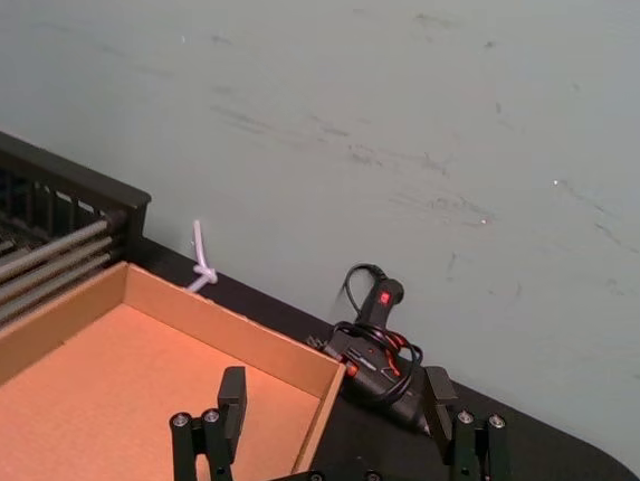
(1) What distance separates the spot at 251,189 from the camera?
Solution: 42.9 cm.
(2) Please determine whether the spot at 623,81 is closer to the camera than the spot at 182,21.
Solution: Yes.
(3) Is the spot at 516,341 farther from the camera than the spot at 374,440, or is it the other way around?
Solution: The spot at 516,341.
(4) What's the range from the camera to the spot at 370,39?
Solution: 35.4 cm.
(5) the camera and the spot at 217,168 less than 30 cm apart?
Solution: No.
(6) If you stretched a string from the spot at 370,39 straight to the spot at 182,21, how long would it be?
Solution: 17.4 cm.
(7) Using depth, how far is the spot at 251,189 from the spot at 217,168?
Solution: 4.1 cm.
